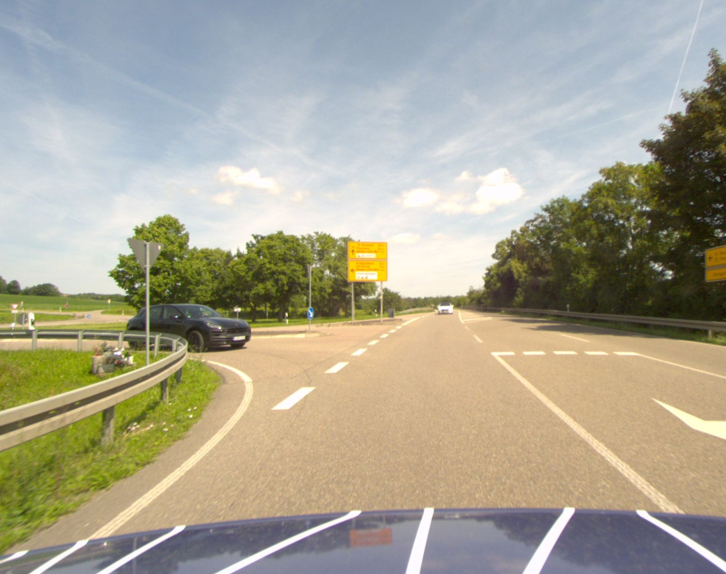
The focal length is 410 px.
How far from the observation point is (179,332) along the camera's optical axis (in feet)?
48.0

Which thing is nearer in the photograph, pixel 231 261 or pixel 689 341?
pixel 689 341

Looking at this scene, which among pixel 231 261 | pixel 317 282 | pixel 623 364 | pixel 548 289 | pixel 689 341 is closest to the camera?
pixel 623 364

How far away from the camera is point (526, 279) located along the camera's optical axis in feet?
163

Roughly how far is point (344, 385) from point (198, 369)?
403 cm

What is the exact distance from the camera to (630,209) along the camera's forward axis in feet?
73.9

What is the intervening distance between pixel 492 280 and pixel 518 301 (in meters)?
17.1

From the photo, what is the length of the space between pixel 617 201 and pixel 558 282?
632 inches

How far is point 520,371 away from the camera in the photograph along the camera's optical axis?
28.3 ft

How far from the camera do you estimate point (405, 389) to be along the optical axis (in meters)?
7.75

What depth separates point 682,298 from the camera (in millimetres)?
19069

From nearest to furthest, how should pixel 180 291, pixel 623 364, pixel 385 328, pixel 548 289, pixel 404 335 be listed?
pixel 623 364 → pixel 404 335 → pixel 385 328 → pixel 548 289 → pixel 180 291

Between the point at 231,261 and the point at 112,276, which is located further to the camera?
the point at 231,261

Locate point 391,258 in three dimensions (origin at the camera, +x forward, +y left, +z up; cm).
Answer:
(2951, -218, 200)

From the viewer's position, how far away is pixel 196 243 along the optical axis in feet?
184

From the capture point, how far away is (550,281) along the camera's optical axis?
4002 cm

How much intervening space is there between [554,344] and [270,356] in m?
9.32

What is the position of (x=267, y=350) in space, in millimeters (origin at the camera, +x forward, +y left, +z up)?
(15313, 3237, -2280)

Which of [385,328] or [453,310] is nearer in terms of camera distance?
[385,328]

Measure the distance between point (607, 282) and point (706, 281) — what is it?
10.7m

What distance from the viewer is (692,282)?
1657 centimetres

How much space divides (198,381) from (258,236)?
52.8 metres

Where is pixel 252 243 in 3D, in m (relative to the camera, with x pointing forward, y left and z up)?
(59.64, 14.35, 5.69)
